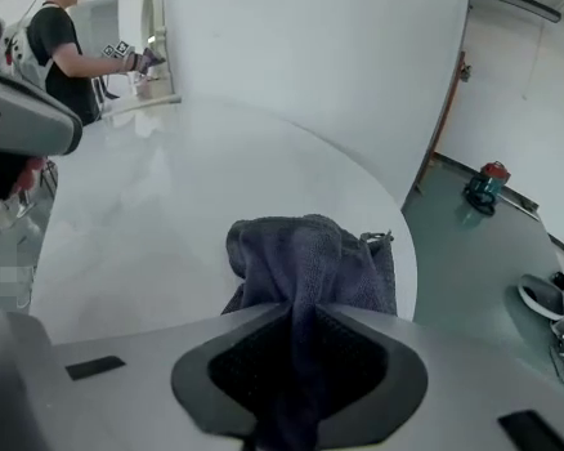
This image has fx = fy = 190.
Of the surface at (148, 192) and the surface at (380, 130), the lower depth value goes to the surface at (148, 192).
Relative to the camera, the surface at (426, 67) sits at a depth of 24.1 cm.
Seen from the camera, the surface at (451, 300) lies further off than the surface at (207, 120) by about 46.3 cm.
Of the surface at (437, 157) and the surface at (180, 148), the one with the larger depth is the surface at (437, 157).
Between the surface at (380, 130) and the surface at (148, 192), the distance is 45.5 cm.
